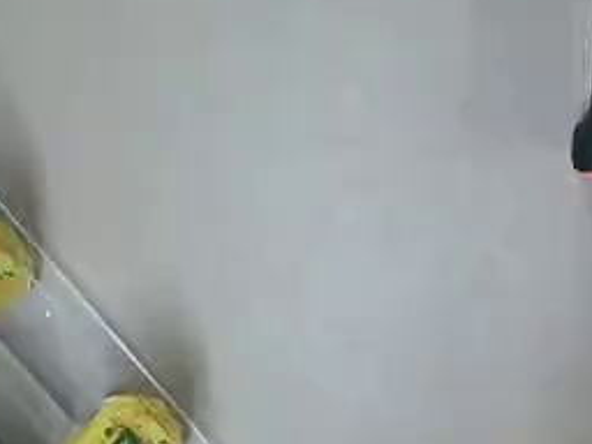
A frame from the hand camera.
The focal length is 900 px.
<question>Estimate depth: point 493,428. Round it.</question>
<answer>approximately 61 centimetres</answer>
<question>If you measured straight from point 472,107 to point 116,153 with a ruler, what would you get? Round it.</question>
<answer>approximately 24 centimetres</answer>
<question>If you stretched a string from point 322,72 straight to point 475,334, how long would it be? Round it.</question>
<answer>approximately 20 centimetres</answer>
